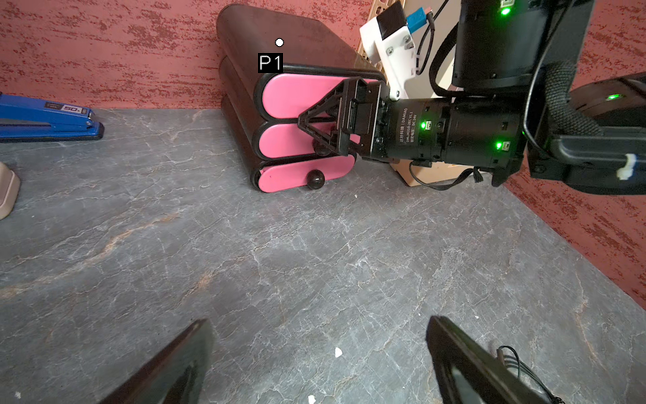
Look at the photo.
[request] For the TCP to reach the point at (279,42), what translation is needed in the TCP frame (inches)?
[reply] Left: 2.0 in / up: 4.9 in / forward: 10.6 in
